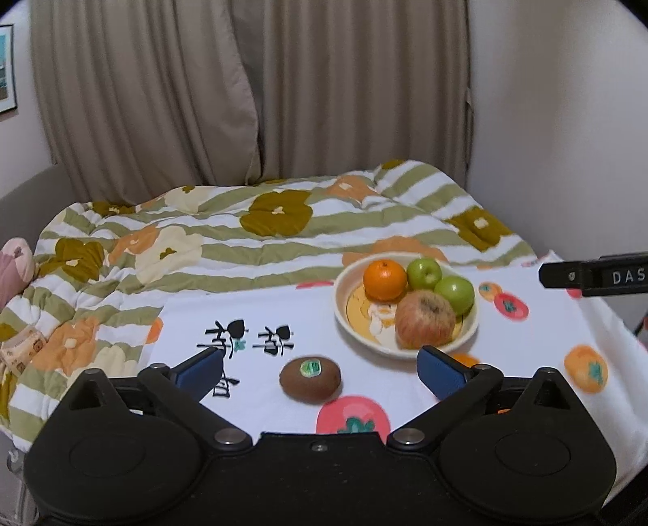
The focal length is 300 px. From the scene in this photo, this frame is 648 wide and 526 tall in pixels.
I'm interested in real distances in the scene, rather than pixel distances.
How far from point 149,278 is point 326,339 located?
707 mm

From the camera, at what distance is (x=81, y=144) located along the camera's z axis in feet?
3.52

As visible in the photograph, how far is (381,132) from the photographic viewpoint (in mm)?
1302

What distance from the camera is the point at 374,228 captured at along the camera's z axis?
0.91 meters

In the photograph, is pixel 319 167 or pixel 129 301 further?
pixel 319 167

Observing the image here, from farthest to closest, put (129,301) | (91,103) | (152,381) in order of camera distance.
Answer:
(91,103) > (129,301) > (152,381)

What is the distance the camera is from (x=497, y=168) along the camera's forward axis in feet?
3.69

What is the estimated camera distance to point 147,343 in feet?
1.24

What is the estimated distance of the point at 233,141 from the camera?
112.6 cm

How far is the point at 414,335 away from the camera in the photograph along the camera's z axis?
0.31 m

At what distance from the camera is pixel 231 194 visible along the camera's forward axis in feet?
3.82

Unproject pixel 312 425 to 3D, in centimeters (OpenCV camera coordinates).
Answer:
(-0.7, 15.0, 28.8)

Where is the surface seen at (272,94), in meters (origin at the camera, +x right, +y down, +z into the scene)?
(-0.195, -0.789, 1.093)

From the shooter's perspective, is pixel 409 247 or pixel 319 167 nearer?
pixel 409 247

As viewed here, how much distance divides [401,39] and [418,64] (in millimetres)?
155

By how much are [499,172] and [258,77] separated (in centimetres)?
113.1

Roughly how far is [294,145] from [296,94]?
248 mm
